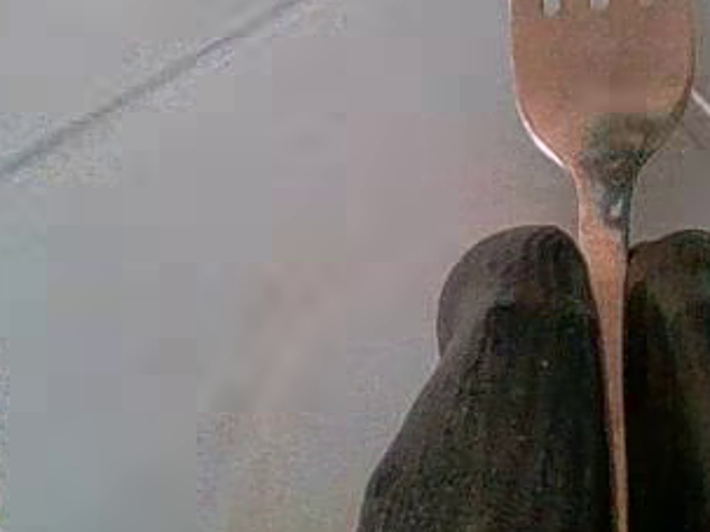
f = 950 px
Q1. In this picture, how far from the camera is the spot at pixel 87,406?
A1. 5.0 in

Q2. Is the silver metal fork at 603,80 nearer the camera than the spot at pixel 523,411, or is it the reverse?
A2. the spot at pixel 523,411

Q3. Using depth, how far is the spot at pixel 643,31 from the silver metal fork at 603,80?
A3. 0.3 in

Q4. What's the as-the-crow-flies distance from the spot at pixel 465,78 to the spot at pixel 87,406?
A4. 2.7 in

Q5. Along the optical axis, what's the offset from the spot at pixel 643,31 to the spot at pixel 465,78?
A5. 1.0 in

